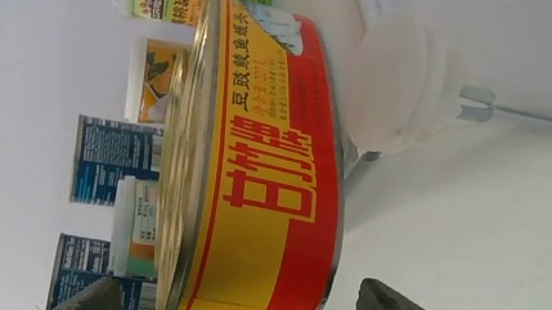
### What depth would a depth sensor at the camera report for the oval red-and-yellow tin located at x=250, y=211?
1) 7 cm
2) 13 cm
2) 13 cm

### hand lined up w/ the oval red-and-yellow tin to within 4 cm?
1) No
2) Yes
2) Yes

